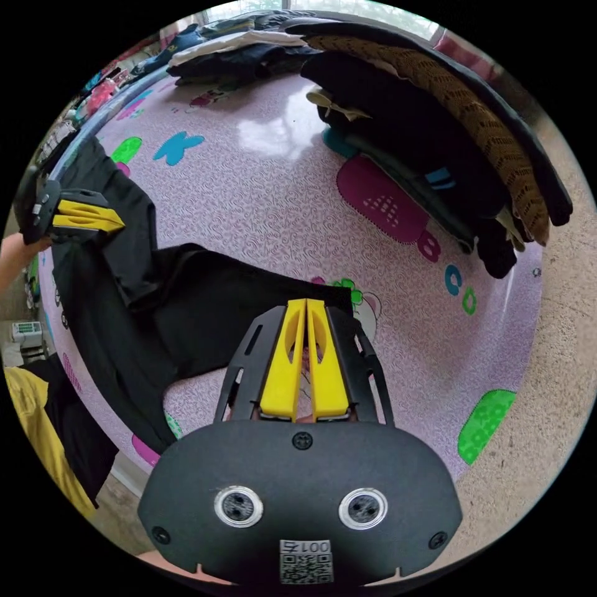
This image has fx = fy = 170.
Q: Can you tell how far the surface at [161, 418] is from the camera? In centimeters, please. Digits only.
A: 17.4
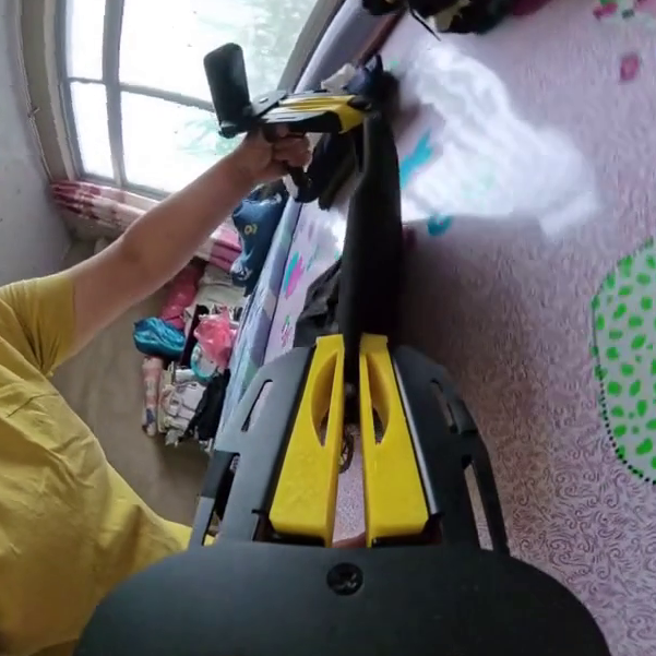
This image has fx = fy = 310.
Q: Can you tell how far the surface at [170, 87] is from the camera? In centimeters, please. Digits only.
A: 167.2
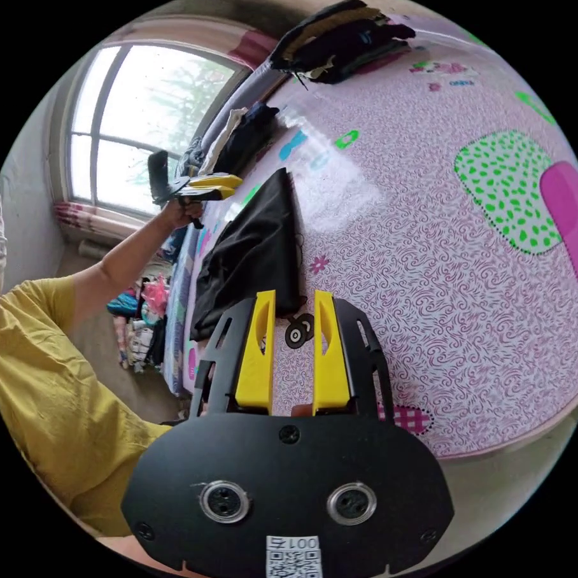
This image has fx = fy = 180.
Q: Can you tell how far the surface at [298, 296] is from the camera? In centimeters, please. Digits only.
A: 23.5
